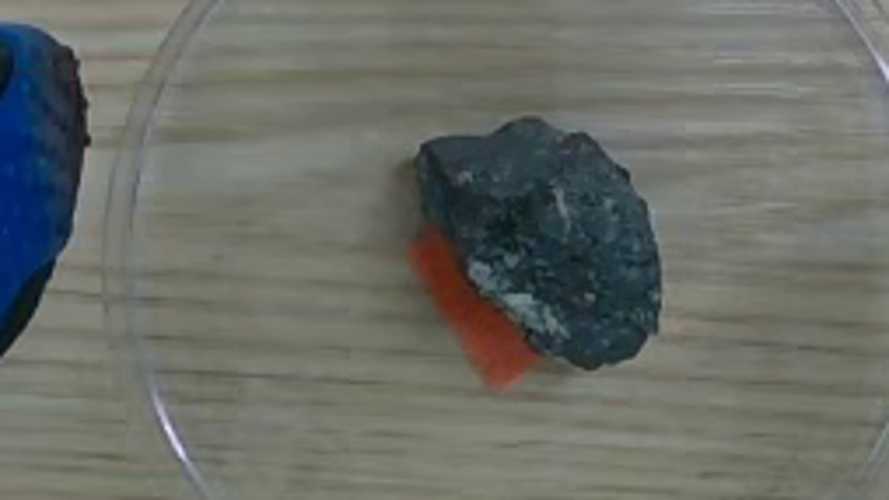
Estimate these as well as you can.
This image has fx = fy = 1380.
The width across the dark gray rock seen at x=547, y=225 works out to 2.1 centimetres.
